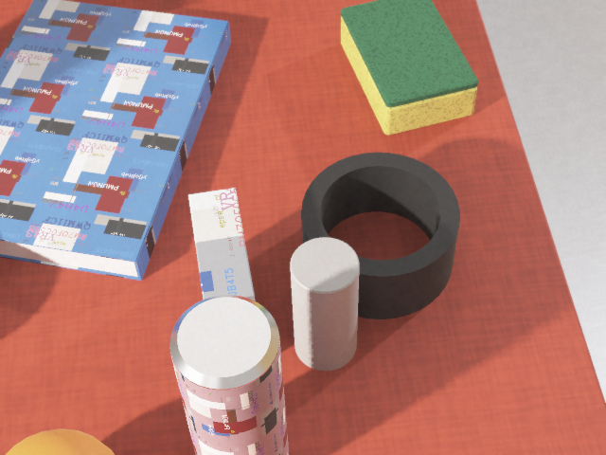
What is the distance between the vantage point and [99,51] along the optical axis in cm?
77.8

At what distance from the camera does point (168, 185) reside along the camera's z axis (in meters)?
0.70

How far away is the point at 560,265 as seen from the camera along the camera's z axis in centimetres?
67.2

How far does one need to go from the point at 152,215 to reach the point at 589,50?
164.0 cm

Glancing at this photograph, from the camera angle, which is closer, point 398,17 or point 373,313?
point 373,313

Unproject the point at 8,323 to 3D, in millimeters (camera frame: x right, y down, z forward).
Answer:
(-190, 62, 654)

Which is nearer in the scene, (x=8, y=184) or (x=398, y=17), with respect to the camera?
(x=8, y=184)

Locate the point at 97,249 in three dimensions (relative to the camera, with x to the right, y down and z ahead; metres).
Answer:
(-0.134, 0.014, 0.662)

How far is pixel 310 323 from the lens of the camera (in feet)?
1.93

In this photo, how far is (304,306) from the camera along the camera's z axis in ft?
1.89

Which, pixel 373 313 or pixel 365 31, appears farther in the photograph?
pixel 365 31

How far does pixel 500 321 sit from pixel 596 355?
1098mm

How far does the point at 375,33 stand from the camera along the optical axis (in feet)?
2.50

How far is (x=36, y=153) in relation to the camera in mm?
715

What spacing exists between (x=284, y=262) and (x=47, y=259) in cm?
15.8

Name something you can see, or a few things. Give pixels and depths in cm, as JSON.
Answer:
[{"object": "book", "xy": [98, 130], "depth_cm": 72.7}, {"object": "sponge", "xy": [407, 63], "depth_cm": 74.2}]

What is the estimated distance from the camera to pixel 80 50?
0.78m

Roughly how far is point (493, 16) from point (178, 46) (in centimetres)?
153.3
